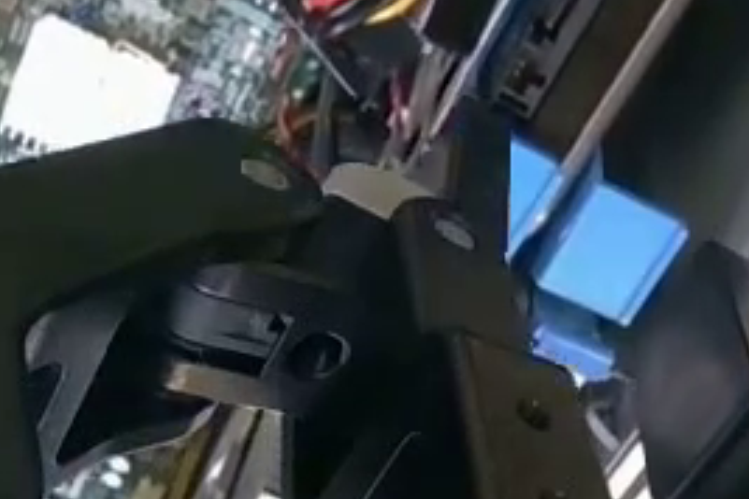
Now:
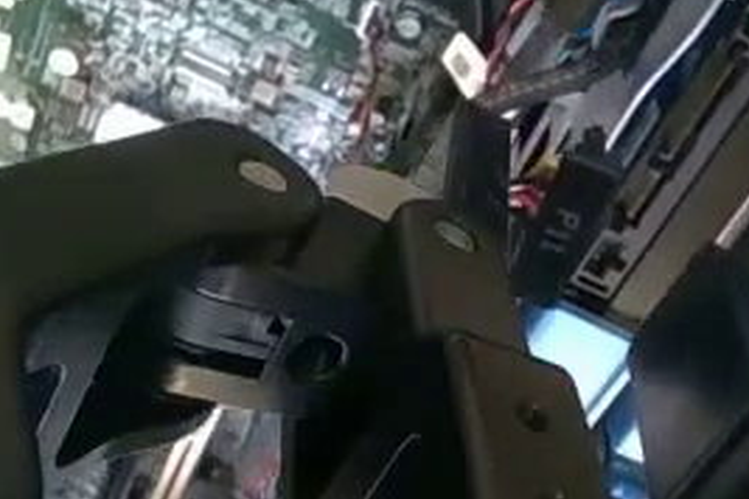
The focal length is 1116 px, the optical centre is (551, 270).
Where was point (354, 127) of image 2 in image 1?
[286, 38]
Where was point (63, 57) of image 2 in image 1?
out of view
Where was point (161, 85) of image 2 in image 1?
out of view
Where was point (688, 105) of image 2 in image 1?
out of view
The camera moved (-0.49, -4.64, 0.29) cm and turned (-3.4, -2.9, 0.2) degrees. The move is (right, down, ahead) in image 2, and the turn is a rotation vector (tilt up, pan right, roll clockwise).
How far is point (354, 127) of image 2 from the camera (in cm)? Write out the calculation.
In image 1: (286, 38)
Lens distortion: small
With the camera's turn undone = (286, 38) rotated by (3.4, 2.9, -0.2) degrees = (341, -28)
Disparity in y = -28 - 127 = -155 px
Pixels from centre = -28 - 270 = -298 px
Depth = (focal length * move down - pixels from centre * move ahead) / disparity = (1116 * (-4.64) - (-298) * 0.29) / (-155) = (-5178.24 - (-86.42)) / (-155) = -5091.82 / (-155) = 32.9 cm
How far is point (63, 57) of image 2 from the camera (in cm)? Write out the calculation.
In image 1: out of view, so can't triangulate
Estimated depth: about 32.2 cm
